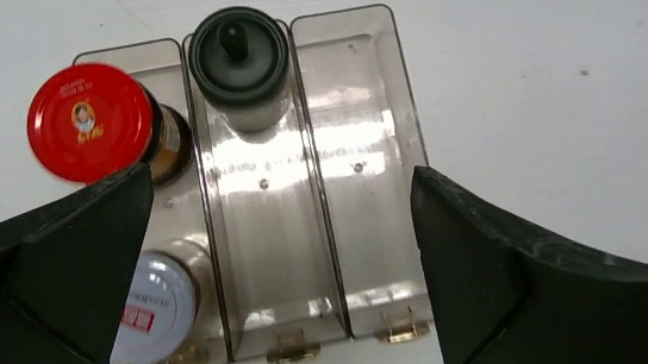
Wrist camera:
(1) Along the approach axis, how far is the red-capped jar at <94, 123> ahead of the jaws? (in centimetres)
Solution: 7 centimetres
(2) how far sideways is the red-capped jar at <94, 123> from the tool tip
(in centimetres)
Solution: left by 10 centimetres
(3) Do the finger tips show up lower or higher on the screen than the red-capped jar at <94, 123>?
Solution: lower
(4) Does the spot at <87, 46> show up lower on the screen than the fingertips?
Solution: no
